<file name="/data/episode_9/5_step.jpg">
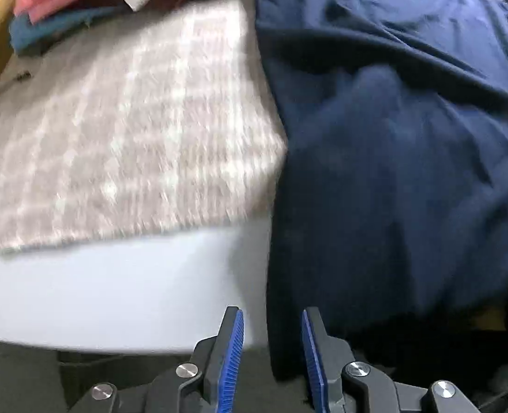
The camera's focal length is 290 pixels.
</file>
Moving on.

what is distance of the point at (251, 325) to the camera 15 cm
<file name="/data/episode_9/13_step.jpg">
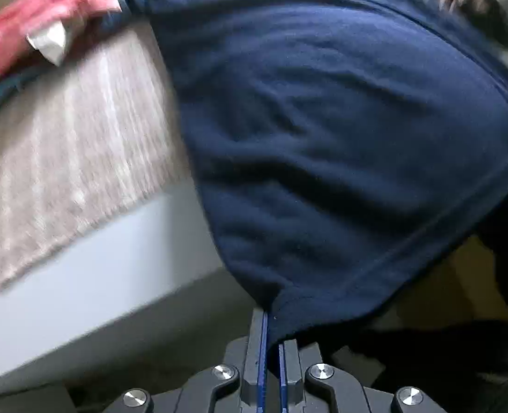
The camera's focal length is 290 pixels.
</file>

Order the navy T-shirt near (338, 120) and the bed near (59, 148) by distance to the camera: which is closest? The navy T-shirt
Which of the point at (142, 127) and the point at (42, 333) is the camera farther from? The point at (142, 127)
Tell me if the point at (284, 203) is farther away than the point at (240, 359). Yes
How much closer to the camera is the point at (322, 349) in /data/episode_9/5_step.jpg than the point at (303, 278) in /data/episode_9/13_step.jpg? 4 cm
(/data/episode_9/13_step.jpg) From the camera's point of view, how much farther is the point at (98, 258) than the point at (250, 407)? 14 cm
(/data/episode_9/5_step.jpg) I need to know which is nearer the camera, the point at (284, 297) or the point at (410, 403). The point at (410, 403)
